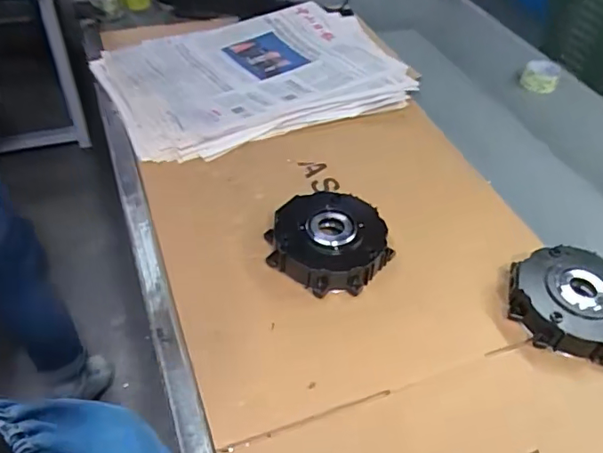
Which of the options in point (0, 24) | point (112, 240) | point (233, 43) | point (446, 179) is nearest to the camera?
point (446, 179)

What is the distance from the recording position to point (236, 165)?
3.059 feet

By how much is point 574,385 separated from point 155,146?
2.512 ft

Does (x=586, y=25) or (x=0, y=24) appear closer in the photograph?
(x=586, y=25)

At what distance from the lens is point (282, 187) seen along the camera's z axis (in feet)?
2.982

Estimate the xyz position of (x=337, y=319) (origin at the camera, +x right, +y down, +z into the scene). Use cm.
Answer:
(5.1, 13.1, 73.7)

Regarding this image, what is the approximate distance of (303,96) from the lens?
1110 millimetres

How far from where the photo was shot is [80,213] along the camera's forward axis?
1876mm

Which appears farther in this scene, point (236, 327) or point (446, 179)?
point (446, 179)

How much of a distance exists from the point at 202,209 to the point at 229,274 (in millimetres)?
133

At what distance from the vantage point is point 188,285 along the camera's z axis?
2.546 ft

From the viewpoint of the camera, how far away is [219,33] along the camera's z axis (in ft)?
4.067

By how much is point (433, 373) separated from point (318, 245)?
24.0cm

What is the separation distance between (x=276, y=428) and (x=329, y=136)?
0.589 m

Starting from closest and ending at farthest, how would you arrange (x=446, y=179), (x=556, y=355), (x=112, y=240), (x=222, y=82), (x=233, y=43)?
1. (x=556, y=355)
2. (x=446, y=179)
3. (x=222, y=82)
4. (x=233, y=43)
5. (x=112, y=240)

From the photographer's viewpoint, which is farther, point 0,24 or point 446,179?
point 0,24

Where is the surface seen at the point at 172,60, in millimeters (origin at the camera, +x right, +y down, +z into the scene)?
(-270, -348, 1138)

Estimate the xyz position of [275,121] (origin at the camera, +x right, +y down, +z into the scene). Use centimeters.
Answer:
(-5.1, -20.7, 105.7)

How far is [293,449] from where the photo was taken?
604 mm

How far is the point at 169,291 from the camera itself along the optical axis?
76.8 cm

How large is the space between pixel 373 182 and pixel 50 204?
1390 mm

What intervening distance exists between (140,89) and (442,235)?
2.130ft

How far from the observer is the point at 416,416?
25.25 inches
